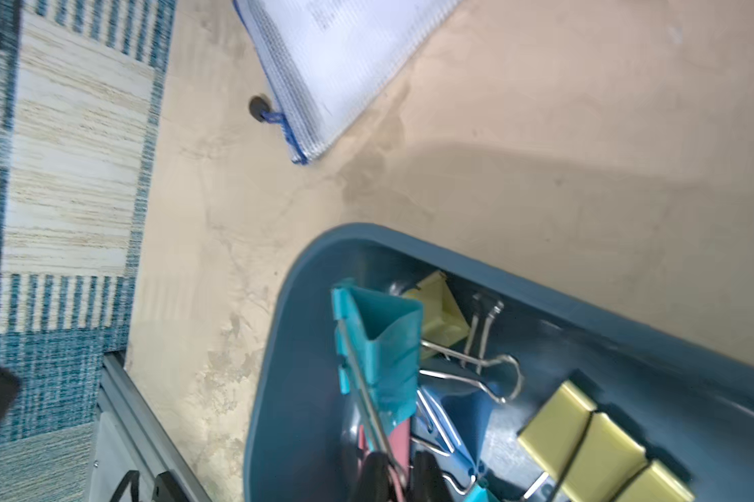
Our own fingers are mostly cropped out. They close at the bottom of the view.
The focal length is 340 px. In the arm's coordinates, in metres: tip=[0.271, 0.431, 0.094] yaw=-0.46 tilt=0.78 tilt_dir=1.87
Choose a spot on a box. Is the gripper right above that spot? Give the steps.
Box: pixel (710, 359)
Where the gripper would land: (497, 407)
Offset right in the picture ≈ 0.067 m
Offset up in the picture ≈ 0.034 m
Picture right, in the arm's axes = (cos(yaw), sin(yaw)) = (cos(-0.46), sin(-0.46)) = (0.896, -0.444)
Picture up, in the arm's axes = (-sin(yaw), cos(yaw)) = (0.444, 0.896)
Move = offset right × picture right + offset up × picture up = 0.067 × (0.896, -0.444) + 0.034 × (0.444, 0.896) = (0.075, 0.001) m
Target = tip + move = (0.271, 0.431) + (0.075, 0.001) = (0.346, 0.432) m
Distance to move = √(0.075² + 0.001²) = 0.075 m
Lined up (within 0.02 m)? 0.075 ≥ 0.02, so no
